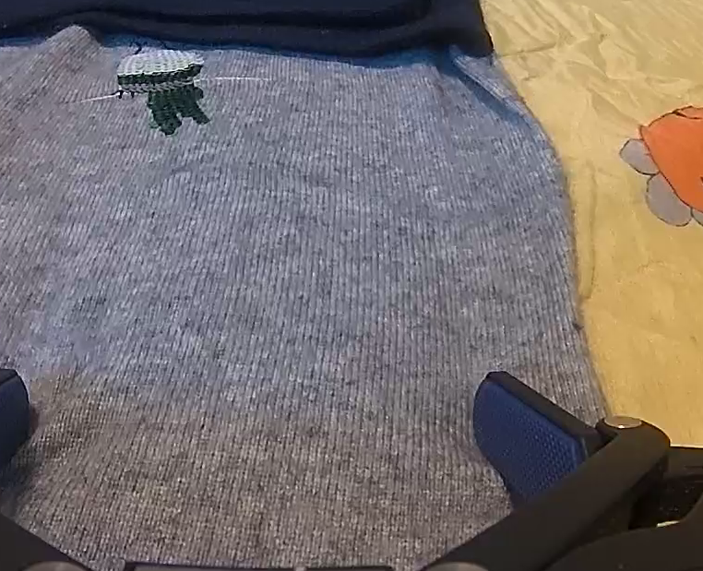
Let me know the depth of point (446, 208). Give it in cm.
20.4
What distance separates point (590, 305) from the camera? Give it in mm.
182
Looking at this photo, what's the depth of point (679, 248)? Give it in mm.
203
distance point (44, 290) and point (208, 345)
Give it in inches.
1.8
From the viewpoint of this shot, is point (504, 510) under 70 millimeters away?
no
